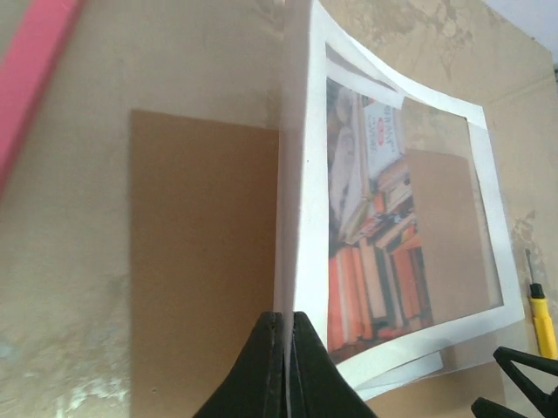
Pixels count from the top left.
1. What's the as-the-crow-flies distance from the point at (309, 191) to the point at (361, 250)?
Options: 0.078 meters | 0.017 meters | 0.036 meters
0.078 meters
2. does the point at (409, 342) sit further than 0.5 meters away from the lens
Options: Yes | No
No
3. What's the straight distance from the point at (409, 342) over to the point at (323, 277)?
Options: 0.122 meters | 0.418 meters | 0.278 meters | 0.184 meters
0.122 meters
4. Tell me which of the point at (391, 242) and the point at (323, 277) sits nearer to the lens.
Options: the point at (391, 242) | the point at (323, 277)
the point at (323, 277)
